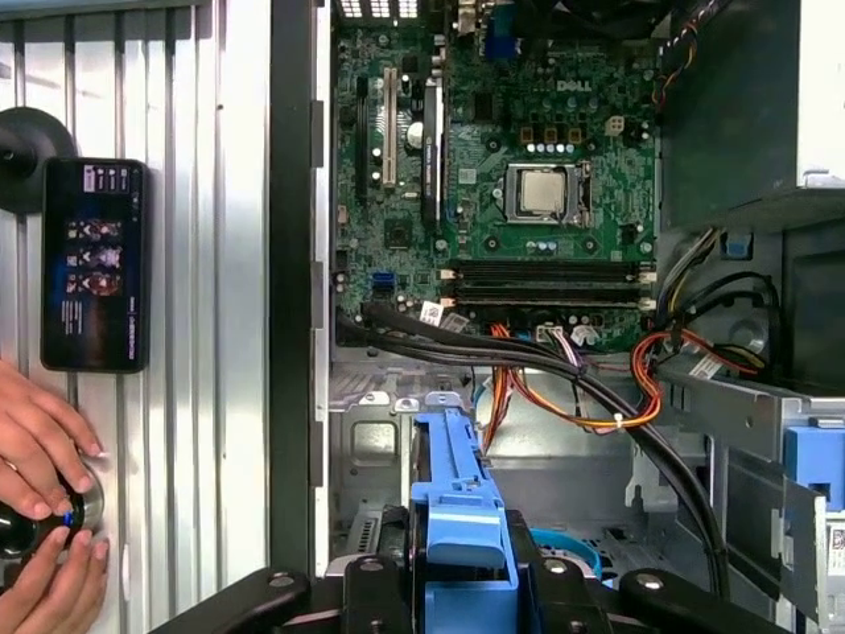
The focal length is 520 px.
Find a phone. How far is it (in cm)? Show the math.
Pixel: (95, 313)
Edges: (94, 371), (96, 159)
Apparent span = √((96 − 94)² + (371 − 159)²) = 212 px
Actual span ≈ 16.5 cm
Distance from the camera = focal length × actual span / apparent span = 520 × 16.5 / 212 = 40.5 cm
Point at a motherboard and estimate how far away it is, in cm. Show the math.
Pixel: (494, 192)
Edges: (494, 322), (496, 28)
Apparent span = √((496 − 494)² + (322 − 28)²) = 294 px
Actual span ≈ 21.1 cm
Distance from the camera = focal length × actual span / apparent span = 520 × 21.1 / 294 = 37.3 cm
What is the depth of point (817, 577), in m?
0.226
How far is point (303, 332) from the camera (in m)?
0.242
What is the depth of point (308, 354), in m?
0.242
